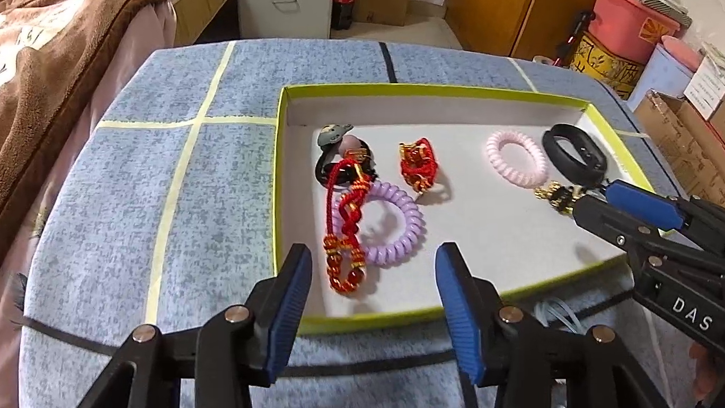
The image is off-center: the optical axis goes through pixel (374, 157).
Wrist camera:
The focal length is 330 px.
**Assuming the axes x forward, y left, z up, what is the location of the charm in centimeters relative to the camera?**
(20.5, 2.5, 2.0)

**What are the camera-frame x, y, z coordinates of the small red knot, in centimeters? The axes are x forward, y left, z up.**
(19.8, -2.8, 0.1)

